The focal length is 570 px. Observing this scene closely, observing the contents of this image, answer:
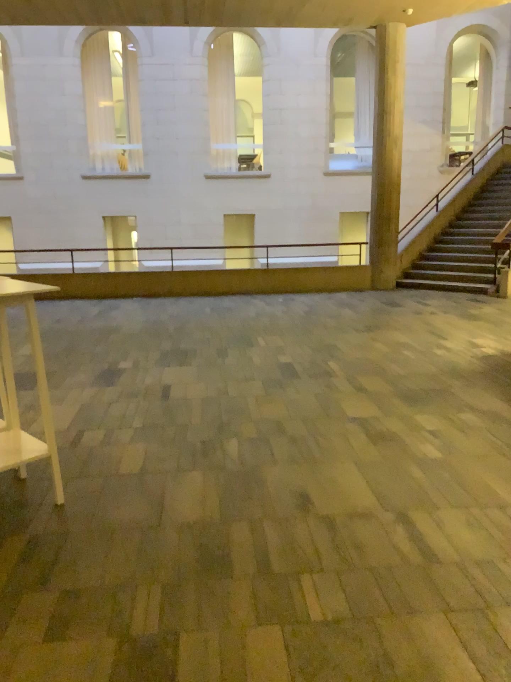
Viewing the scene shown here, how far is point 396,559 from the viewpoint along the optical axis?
8.32 feet

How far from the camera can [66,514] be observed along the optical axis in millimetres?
2955

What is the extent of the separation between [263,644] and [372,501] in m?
1.18

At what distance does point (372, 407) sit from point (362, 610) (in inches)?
91.2

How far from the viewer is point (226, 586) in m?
2.38

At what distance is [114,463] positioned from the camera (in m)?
3.54

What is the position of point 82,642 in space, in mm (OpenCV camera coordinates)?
(-627, 1124, 2076)

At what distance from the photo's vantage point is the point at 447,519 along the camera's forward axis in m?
2.86

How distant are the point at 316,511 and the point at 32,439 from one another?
161cm

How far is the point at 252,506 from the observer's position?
302cm

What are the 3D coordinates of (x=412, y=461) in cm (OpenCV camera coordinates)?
(98, 79, 352)

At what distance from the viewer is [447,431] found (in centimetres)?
396

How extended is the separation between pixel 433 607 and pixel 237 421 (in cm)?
220

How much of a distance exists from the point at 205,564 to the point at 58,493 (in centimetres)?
98

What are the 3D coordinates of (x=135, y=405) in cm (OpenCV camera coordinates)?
(-95, 57, 455)

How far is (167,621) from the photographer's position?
7.16 ft

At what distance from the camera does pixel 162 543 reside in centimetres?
269
